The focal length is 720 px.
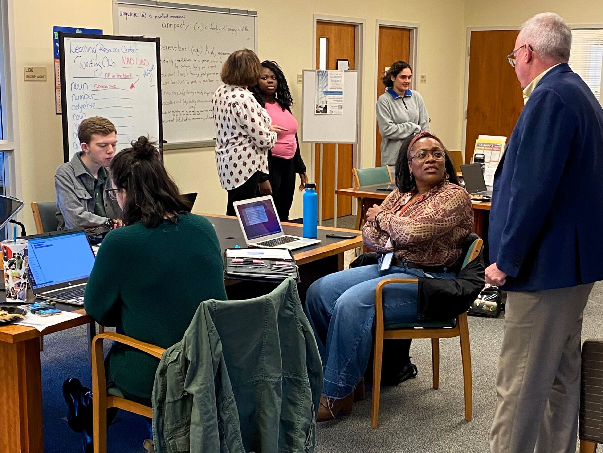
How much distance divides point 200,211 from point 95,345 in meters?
3.65

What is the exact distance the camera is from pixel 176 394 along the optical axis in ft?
6.08

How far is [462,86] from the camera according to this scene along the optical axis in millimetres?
8867

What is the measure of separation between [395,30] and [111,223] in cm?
538

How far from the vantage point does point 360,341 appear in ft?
8.98

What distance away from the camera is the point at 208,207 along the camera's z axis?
19.5 ft

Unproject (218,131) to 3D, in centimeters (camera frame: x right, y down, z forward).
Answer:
(-50, -57, 438)

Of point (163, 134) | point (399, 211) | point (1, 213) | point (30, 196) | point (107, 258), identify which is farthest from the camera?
point (163, 134)

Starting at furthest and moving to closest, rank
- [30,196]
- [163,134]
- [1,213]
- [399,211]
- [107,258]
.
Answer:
[163,134] → [30,196] → [399,211] → [1,213] → [107,258]

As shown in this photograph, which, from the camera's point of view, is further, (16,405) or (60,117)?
(60,117)

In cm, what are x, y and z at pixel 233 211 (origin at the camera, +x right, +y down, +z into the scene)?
(-42, -9, 450)

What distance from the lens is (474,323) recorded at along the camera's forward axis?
160 inches

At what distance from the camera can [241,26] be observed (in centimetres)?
590

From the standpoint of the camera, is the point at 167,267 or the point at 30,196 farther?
the point at 30,196

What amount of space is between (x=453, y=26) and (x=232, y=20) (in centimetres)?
367

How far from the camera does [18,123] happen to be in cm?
443

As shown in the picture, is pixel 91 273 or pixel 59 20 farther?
pixel 59 20

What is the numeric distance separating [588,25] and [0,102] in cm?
630

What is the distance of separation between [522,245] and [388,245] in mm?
997

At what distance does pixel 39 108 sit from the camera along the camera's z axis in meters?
4.54

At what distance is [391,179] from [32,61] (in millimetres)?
2573

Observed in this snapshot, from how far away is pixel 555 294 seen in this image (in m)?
2.04

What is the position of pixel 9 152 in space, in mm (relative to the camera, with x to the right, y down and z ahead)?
(-1790, -454, 4430)
